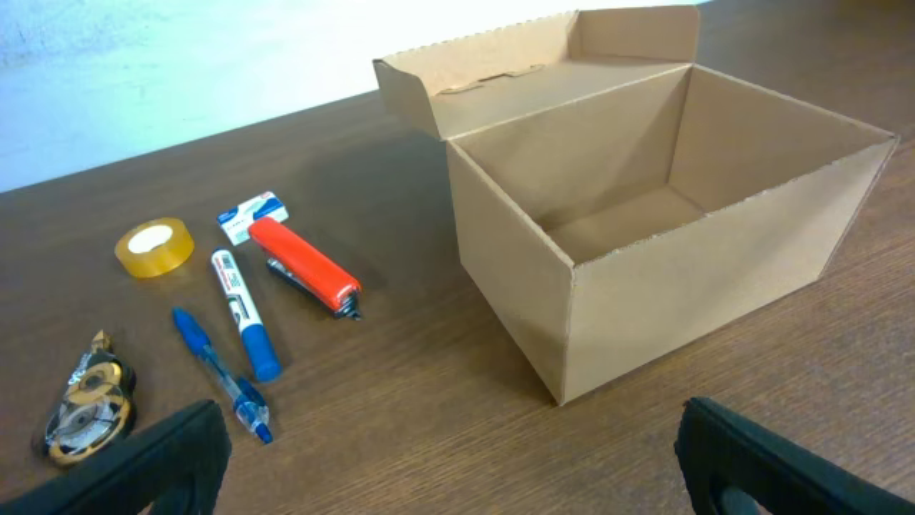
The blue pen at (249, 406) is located 209 millimetres from the end effector's fingertips.
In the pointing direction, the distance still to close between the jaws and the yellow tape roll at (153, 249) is 261 millimetres.
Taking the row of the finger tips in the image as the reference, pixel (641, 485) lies below it.
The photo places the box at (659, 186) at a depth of 382 millimetres.
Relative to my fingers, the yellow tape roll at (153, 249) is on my left.
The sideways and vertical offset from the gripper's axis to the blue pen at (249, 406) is 117 millimetres to the left and 118 millimetres down.
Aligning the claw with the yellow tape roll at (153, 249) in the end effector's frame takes 242 millimetres to the left and 82 millimetres down.
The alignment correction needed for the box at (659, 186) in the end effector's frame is 166 millimetres to the right and 42 millimetres down.
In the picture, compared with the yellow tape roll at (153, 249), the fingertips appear lower.
